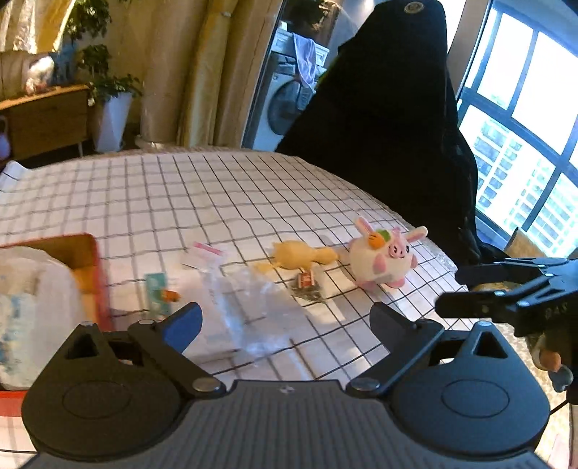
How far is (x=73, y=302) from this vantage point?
180 millimetres

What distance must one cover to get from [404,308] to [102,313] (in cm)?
40.3

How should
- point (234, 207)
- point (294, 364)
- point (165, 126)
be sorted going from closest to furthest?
point (294, 364) → point (234, 207) → point (165, 126)

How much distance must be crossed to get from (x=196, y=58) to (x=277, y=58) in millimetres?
553

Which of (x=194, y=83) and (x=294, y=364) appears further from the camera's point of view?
(x=194, y=83)

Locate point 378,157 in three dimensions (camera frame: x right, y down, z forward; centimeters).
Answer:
(27.3, -24.5, 74.1)

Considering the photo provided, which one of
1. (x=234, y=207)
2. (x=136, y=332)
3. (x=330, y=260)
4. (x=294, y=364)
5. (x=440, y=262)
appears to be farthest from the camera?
(x=440, y=262)

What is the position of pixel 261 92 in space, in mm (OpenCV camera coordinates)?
(-161, -981, 1597)

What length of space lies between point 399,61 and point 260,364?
2.774 ft

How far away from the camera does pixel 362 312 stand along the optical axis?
1.183 ft

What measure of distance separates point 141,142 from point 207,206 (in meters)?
1.527

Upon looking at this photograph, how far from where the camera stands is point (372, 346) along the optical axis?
0.316 m

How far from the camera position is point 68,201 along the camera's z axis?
35.3 centimetres

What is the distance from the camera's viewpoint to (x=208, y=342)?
0.797 ft

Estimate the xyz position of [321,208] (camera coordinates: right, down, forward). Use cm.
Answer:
(7.4, -6.6, 55.7)

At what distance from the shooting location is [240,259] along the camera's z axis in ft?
1.240

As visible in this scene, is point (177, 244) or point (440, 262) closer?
point (177, 244)

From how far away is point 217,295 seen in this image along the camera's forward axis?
0.295 m

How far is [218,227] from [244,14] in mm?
1495

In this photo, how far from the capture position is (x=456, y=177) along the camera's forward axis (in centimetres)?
72.5

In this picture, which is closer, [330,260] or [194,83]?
[330,260]

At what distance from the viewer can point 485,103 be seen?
6.074ft

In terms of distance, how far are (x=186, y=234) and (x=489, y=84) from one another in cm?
296.7
